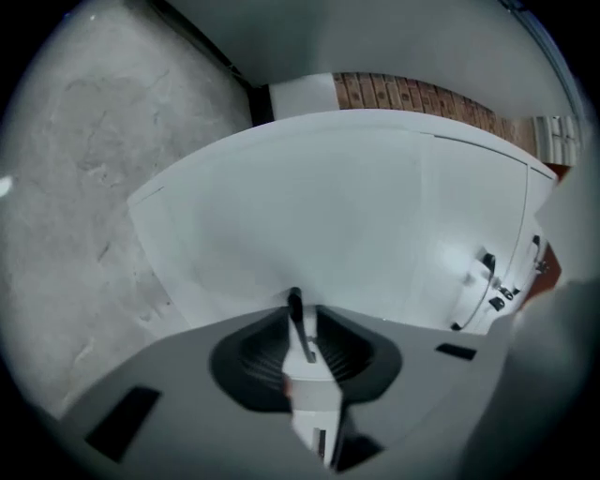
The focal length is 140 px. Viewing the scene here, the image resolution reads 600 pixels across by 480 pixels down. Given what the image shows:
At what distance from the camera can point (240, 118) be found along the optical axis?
1.152 feet

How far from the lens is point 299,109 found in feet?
1.349

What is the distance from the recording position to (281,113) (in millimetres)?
419

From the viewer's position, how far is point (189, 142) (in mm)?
181

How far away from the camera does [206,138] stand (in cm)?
22.2

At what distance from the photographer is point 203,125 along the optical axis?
0.208 metres

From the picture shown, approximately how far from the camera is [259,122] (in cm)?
43.1

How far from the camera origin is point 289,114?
420 millimetres

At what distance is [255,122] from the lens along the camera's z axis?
431mm
